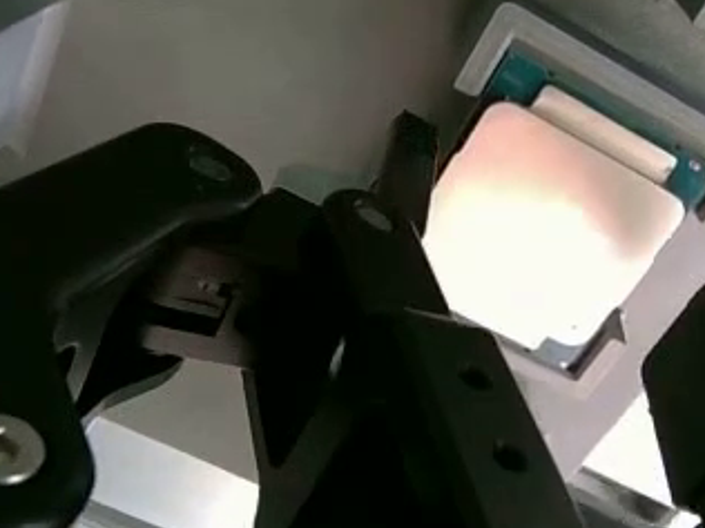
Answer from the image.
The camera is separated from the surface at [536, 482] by 78mm.
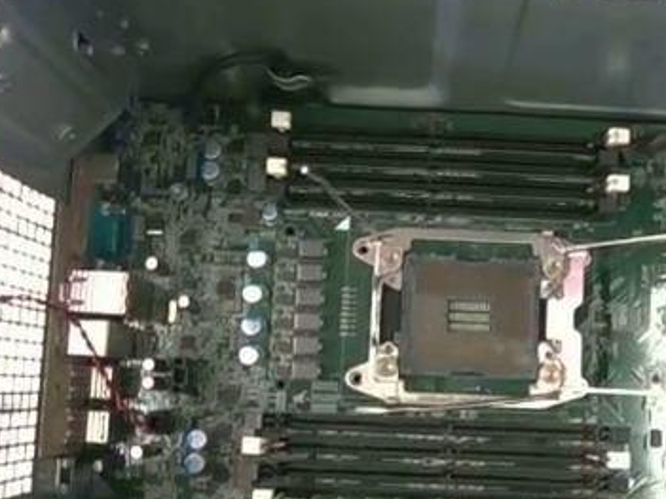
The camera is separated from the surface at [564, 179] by 322mm.
